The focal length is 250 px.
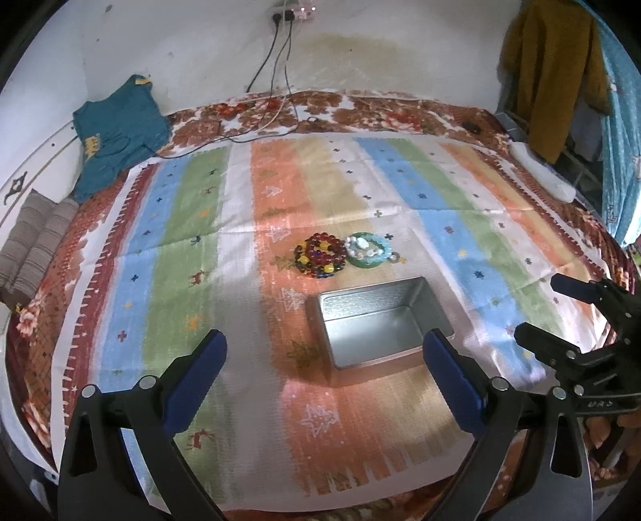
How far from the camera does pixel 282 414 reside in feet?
0.741

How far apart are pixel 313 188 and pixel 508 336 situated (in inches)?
18.52

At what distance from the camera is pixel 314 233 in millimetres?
422

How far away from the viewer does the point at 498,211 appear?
52.9 cm

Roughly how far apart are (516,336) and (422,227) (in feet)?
1.142

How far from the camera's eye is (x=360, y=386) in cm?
26.0

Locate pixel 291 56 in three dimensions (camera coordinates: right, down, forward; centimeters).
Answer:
(-13.7, -84.3, 72.9)

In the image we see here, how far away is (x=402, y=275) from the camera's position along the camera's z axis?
1.235 ft

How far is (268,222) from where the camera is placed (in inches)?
16.93

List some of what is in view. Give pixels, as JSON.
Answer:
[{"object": "small ring", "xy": [395, 257]}, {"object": "teal garment", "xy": [119, 132]}, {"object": "striped folded cloth", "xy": [31, 244]}]

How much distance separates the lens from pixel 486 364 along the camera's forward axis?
263mm

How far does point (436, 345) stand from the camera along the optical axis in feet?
0.316

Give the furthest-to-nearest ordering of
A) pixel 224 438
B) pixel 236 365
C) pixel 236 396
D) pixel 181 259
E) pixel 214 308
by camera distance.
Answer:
pixel 181 259, pixel 214 308, pixel 236 365, pixel 236 396, pixel 224 438

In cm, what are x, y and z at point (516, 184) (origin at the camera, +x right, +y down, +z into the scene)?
(69.8, -28.9, 66.3)

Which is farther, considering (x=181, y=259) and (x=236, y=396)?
(x=181, y=259)

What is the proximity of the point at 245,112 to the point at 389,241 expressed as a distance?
29.91 inches

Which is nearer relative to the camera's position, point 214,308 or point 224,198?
point 214,308

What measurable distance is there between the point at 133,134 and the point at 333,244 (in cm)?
82.7
